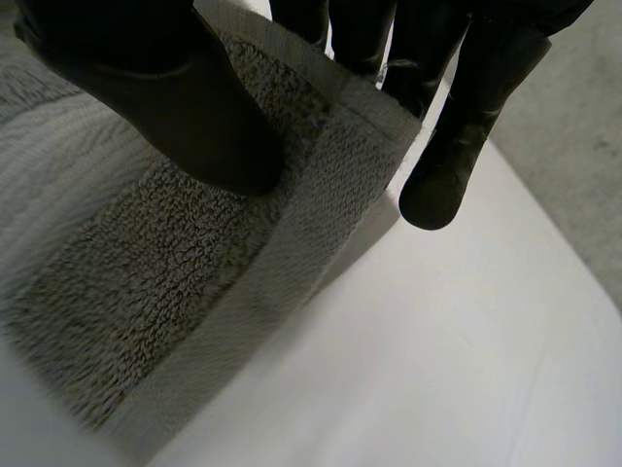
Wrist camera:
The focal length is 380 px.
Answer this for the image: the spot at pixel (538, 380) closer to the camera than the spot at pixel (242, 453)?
no
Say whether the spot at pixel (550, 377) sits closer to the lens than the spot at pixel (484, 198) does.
yes
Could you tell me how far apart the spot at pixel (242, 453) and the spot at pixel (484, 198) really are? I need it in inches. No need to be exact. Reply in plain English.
Around 16in.
